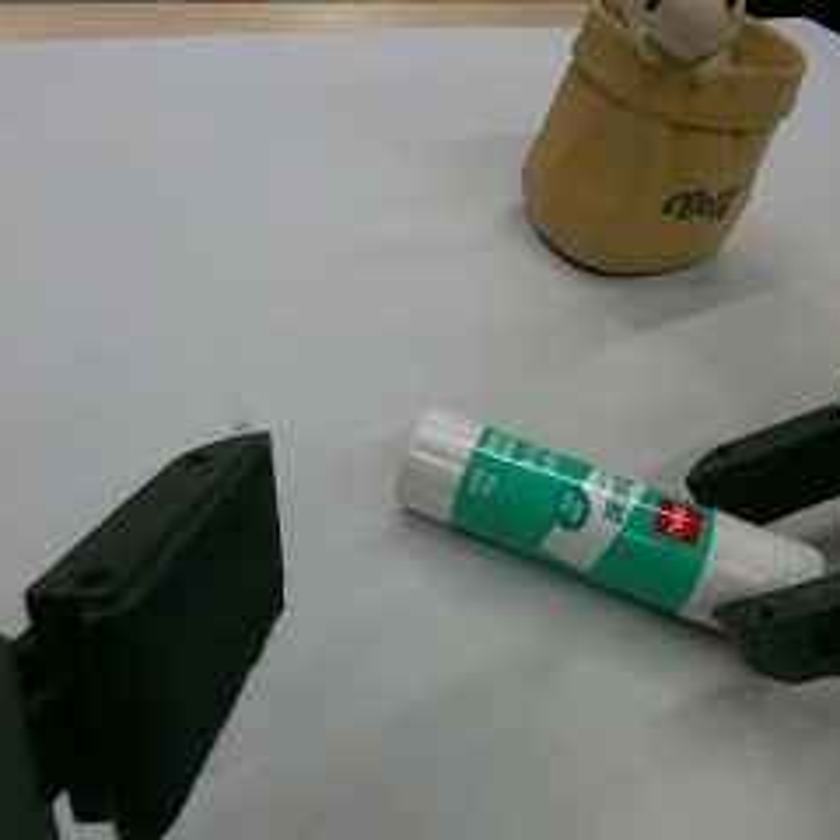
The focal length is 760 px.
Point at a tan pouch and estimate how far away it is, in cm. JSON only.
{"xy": [652, 141], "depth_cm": 24.3}
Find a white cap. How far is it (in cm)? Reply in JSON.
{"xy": [449, 432], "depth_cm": 17.5}
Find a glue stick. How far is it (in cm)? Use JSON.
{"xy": [670, 551], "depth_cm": 16.6}
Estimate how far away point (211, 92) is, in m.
0.318
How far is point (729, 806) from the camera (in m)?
0.151
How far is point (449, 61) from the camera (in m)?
0.397
